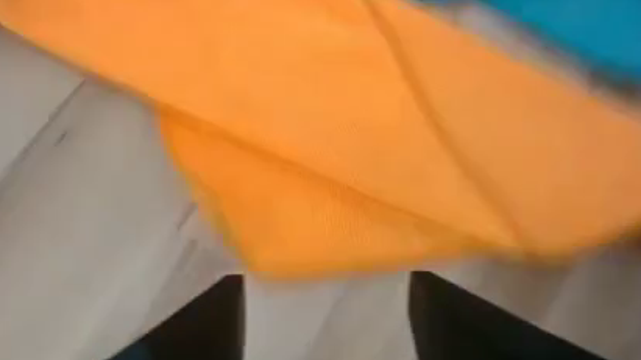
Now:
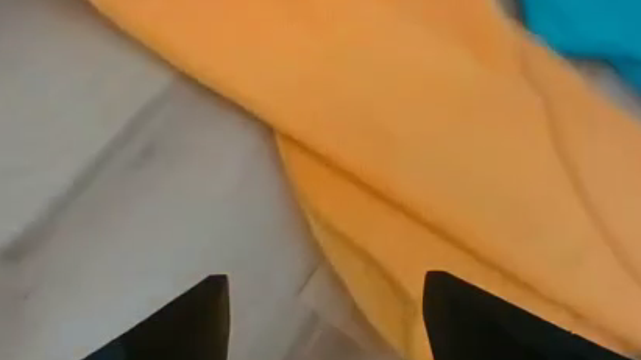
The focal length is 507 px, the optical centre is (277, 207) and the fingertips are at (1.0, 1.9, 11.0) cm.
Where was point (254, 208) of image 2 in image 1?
[146, 169]
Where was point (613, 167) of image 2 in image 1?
[470, 92]
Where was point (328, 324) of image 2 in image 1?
[203, 249]
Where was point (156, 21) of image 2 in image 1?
[65, 38]
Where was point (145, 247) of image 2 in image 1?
[65, 206]
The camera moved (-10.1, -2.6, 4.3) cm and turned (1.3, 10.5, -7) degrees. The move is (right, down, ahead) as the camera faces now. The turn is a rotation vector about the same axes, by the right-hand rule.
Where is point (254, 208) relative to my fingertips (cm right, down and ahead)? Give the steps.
Match in image 1: (146, 169)
Lens distortion: small
With the camera's turn undone = (146, 169) rotated by (-1.3, -10.5, 7) degrees = (47, 156)
Disparity in x = 47 − 254 = -207 px
Pixels from centre = 47 − 277 = -230 px
Depth = (focal length × move right − pixels from centre × move ahead) / disparity = (507 × (-10.1) − (-230) × 4.3) / (-207) = (-5120.7 − (-989)) / (-207) = -4131.7 / (-207) = 20.0 cm
Right of the camera = (x − centre x) × depth / focal length = (254 − 277) × 20.0 / 507 = -0.9 cm
Down from the camera = (y − centre y) × depth / focal length = (208 − 207) × 20.0 / 507 = 0.0 cm
From the fingertips = (right, down, depth) − fingertips = (-0.9, 0.0, 20.0) − (1.0, 1.9, 11.0) = (-1.9, -1.9, 9.0) cm
Between the fingers? no
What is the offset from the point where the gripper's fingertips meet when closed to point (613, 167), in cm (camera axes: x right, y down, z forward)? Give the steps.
Match in image 1: (470, 92)
Lens distortion: small
With the camera's turn undone = (470, 92) rotated by (-1.3, -10.5, 7) degrees = (380, 127)
Disparity in x = 380 − 613 = -233 px
Pixels from centre = 380 − 277 = 103 px
Depth = (focal length × move right − pixels from centre × move ahead) / disparity = (507 × (-10.1) − 103 × 4.3) / (-233) = (-5120.7 − 442.9) / (-233) = -5563.6 / (-233) = 23.9 cm
Right of the camera ≈ 16.1 cm
Down from the camera ≈ -1.9 cm
From the fingertips = (right, down, depth) − fingertips = (16.1, -1.9, 23.9) − (1.0, 1.9, 11.0) = (15.1, -3.8, 12.9) cm
Between the fingers? no
